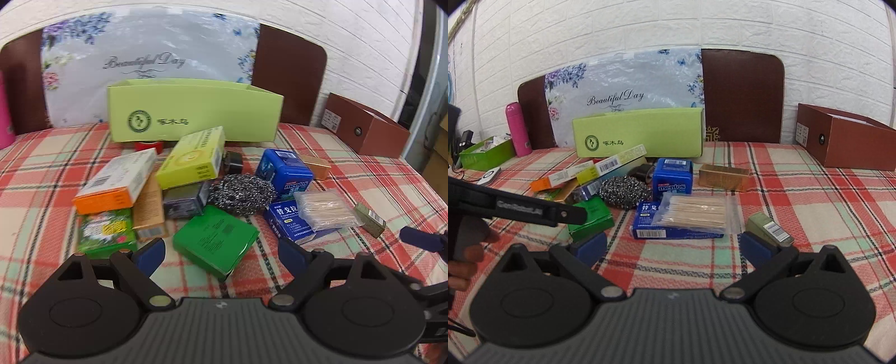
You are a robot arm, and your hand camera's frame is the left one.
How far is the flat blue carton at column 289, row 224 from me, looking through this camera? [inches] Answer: around 8.6 inches
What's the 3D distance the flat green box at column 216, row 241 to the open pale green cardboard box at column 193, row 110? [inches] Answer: around 7.8 inches
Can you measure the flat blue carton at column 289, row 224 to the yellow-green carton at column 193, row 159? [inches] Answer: around 5.0 inches
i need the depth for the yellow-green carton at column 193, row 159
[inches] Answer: around 9.0 inches
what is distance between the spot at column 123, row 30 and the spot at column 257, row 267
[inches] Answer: around 18.2 inches
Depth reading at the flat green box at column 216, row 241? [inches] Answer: around 7.4 inches
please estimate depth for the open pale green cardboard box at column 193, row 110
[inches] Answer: around 11.5 inches
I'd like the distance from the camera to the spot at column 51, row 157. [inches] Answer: around 10.5 inches
